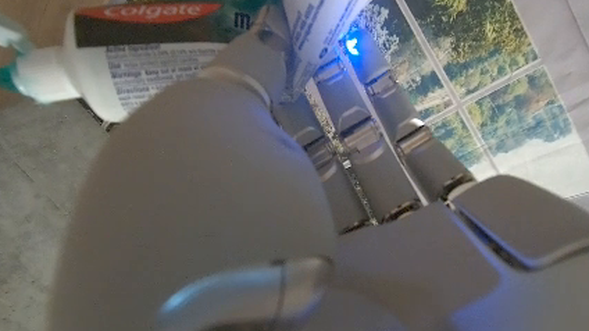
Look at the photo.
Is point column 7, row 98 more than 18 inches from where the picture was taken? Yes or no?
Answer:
Yes.
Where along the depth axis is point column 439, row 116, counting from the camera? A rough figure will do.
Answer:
18 inches.
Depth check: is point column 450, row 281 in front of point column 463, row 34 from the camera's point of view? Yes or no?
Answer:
Yes.
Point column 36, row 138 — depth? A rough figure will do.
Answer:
34 inches.
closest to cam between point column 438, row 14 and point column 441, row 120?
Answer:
Point column 438, row 14.
